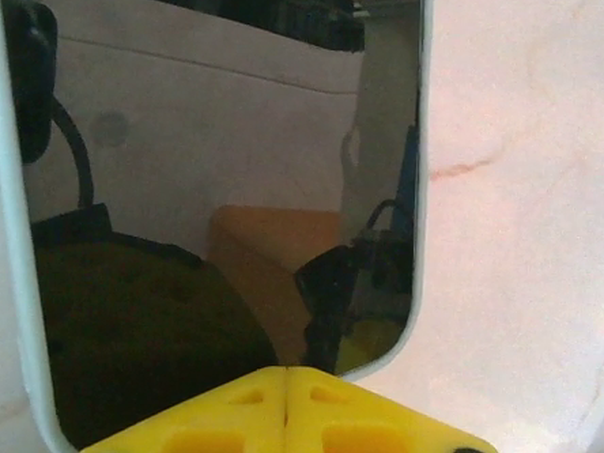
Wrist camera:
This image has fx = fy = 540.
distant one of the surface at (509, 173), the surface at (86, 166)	The surface at (509, 173)
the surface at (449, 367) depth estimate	13.9 centimeters
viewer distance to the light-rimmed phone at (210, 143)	8.5 centimeters
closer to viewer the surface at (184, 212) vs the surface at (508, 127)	The surface at (184, 212)
